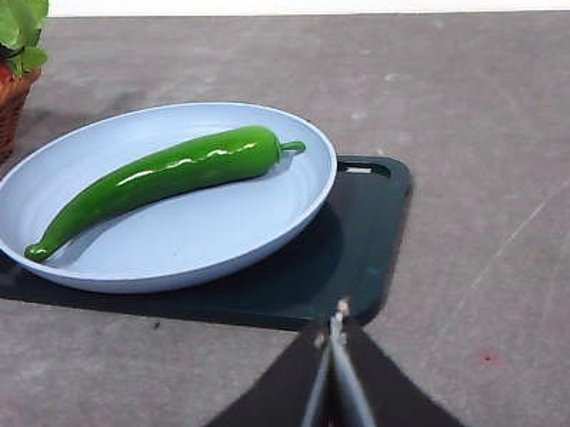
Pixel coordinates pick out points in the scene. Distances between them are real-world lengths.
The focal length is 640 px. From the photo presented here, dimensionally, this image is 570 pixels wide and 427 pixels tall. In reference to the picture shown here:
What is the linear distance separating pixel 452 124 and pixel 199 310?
0.820ft

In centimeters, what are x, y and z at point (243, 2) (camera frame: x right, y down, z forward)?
(-4.7, -24.3, 74.3)

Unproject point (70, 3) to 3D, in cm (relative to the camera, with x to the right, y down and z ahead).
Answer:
(-25.5, -25.2, 79.4)

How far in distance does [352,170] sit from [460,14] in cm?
35.3

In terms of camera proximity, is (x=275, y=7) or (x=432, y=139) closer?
(x=432, y=139)

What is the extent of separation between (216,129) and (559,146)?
0.24 metres

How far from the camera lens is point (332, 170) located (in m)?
0.37

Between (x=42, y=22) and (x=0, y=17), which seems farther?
(x=42, y=22)

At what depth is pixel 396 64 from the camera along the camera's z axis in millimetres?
582

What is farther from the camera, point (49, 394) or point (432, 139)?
point (432, 139)

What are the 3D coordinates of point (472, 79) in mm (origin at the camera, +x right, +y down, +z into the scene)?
(160, -115, 540)

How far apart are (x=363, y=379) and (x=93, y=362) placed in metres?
0.23

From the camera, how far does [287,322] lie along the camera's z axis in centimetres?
31.1

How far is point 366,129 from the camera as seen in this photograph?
48.1 centimetres

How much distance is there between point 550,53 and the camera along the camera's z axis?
570 mm

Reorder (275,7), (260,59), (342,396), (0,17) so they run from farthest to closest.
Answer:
(275,7)
(260,59)
(0,17)
(342,396)

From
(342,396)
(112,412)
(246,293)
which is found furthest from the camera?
(246,293)

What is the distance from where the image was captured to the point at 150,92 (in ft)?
1.91

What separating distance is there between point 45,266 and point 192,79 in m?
0.29

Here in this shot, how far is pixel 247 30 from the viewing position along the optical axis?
70.9 cm

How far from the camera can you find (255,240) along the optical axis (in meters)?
0.36

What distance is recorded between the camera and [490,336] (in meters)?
0.29

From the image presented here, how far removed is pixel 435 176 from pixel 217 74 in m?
0.27
